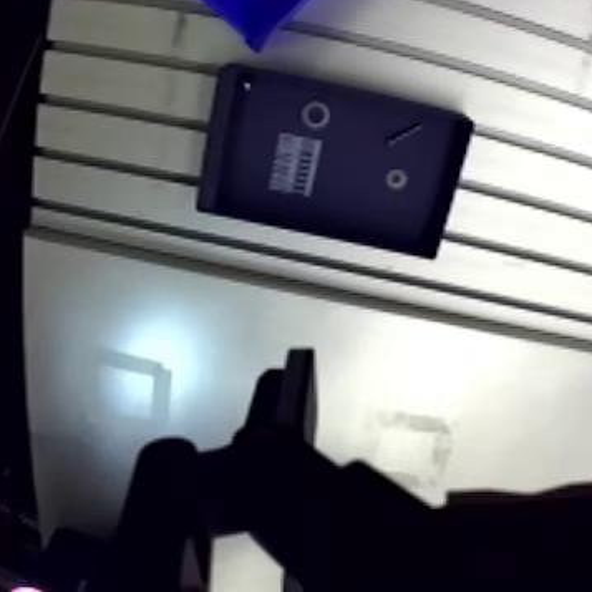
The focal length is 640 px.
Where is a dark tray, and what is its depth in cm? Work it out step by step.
Location: (357, 218)
Edge pixels: (208, 134), (457, 186)
Span in pixels = √((457 − 208)² + (186 − 134)²) = 254 px
Real span ≈ 21.0 cm
Distance from the camera = focal length × real span / span in pixels = 640 × 21.0 / 254 = 52.9 cm
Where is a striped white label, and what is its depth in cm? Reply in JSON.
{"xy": [296, 168], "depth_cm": 53.3}
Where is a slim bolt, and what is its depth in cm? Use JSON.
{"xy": [403, 131], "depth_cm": 52.2}
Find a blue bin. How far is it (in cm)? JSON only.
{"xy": [251, 0], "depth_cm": 47.4}
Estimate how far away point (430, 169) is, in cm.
53.7
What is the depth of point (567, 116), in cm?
52.5
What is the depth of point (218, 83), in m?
0.481
